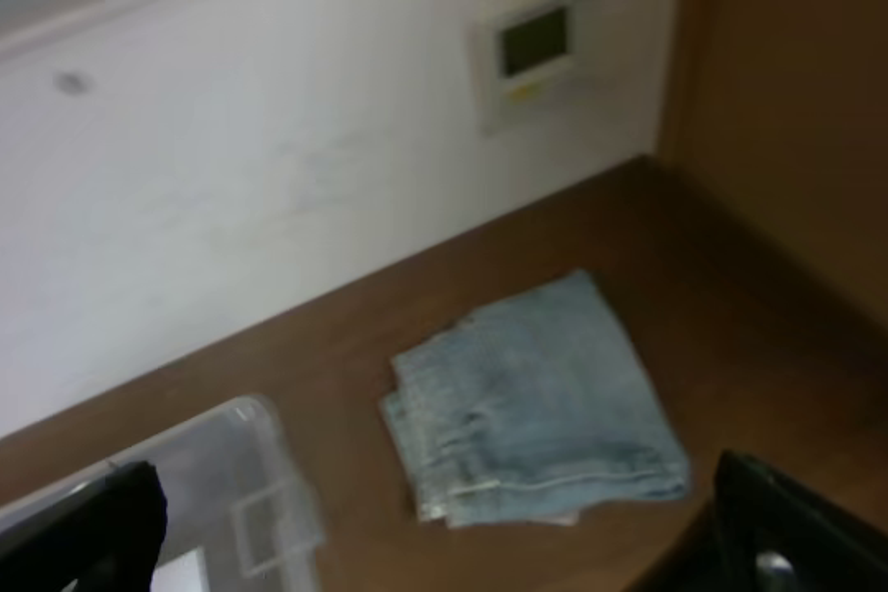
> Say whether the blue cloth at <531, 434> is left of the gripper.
No.
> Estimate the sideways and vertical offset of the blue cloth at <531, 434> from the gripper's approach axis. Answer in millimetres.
In the gripper's own frame, pointing the fingers straight at the blue cloth at <531, 434> calls for a shift of 100 millimetres to the right and 239 millimetres down.
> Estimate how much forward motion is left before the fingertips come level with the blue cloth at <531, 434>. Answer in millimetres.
Along where the gripper points, the separation between its tips and the blue cloth at <531, 434> is 307 millimetres.
